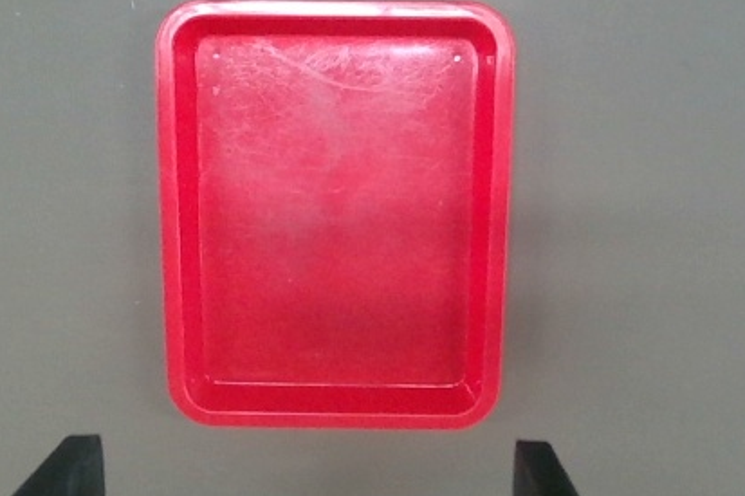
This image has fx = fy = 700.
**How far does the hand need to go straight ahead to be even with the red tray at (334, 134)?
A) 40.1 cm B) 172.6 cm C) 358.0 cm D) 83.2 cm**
A

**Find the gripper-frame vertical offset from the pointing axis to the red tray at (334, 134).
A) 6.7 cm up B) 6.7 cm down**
A

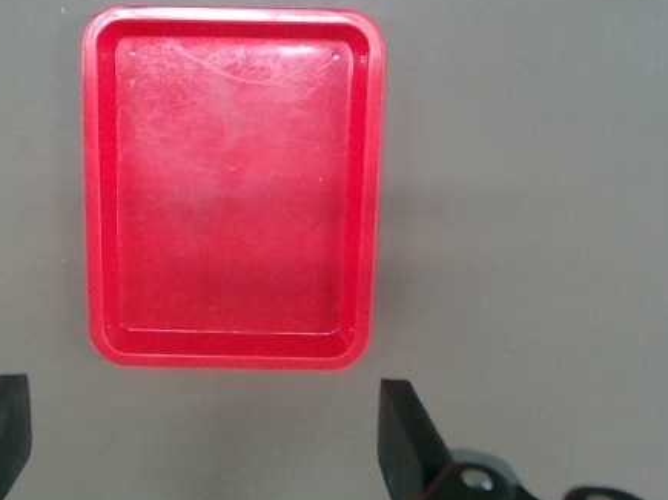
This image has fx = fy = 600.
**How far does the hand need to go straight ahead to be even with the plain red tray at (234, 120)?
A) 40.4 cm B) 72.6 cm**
A

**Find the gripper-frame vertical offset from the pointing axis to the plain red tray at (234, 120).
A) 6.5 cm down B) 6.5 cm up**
B

